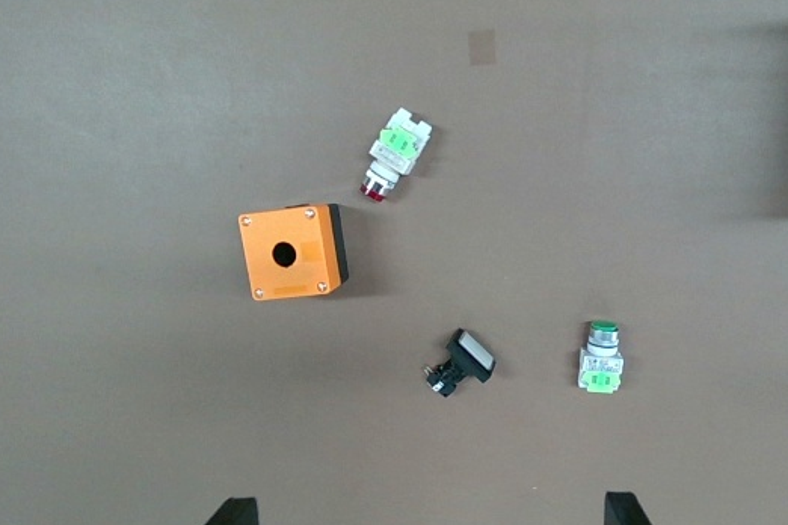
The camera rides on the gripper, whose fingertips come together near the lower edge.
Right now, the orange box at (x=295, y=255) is 38.0 centimetres from the gripper tips.
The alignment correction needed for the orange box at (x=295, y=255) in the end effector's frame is 14.4 centimetres to the left and 5.8 centimetres up.
